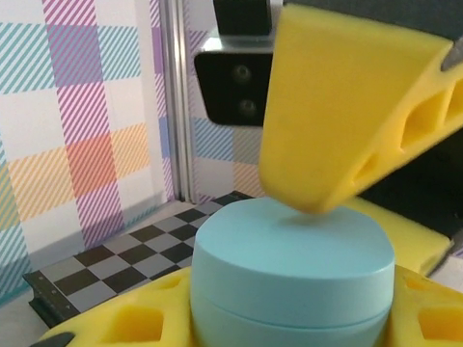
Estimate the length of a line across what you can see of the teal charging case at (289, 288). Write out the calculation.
True span ≈ 3.7 cm
Edge pixels: (191, 288), (393, 288)
Apparent span = 393 - 191 = 202 px
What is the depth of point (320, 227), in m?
0.080
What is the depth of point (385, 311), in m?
0.067
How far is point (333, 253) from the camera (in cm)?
6.8
